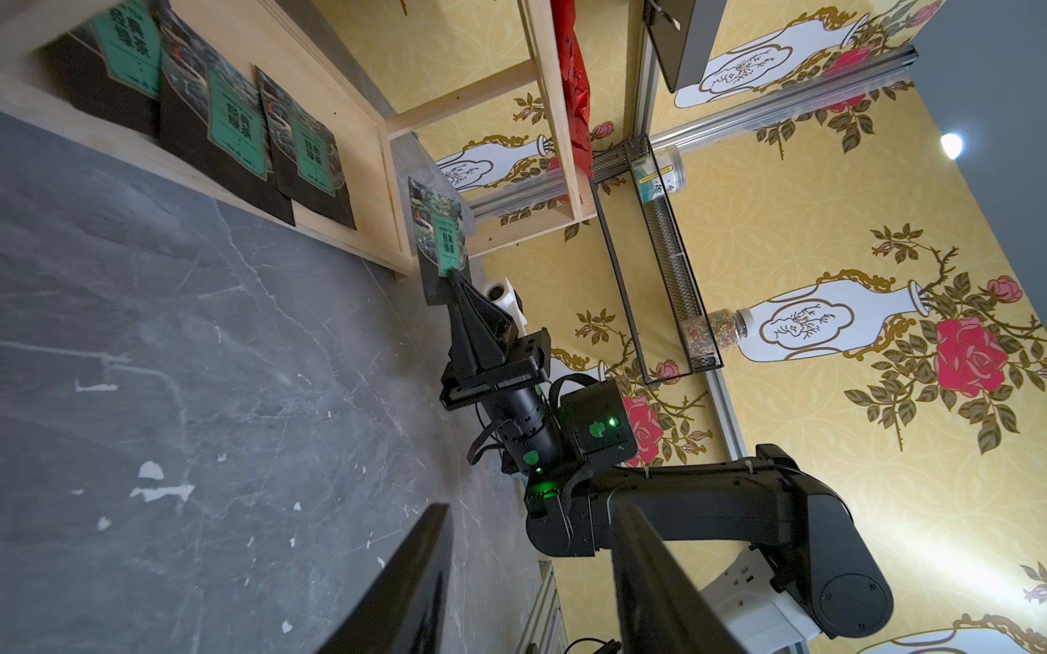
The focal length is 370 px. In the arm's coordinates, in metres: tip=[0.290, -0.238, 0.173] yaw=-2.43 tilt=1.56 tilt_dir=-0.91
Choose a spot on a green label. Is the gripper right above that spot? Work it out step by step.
Green label: at (125, 28)
Spot straight below the gripper: (39, 628)
Gap right in the image ≈ -0.166 m (as if seen from straight overhead; perspective puts the point's pixel right of the landing spot)
Gap up in the image ≈ 0.146 m
Image right, in the arm's axes = (cos(yaw), sin(yaw)) = (cos(-2.43), sin(-2.43)) = (-0.757, -0.653)
Image up, in the arm's axes = (-sin(yaw), cos(yaw)) = (0.653, -0.757)
Move = gap right * image right + gap up * image up = -0.166 * (-0.757, -0.653) + 0.146 * (0.653, -0.757) = (0.221, -0.002) m
Goal = tip + move = (0.290, -0.238) + (0.221, -0.002) = (0.511, -0.240) m
Distance to move = sqrt(0.221^2 + (-0.002)^2) = 0.221 m
Lined up (within 0.02 m)? 0.221 >= 0.02, so no
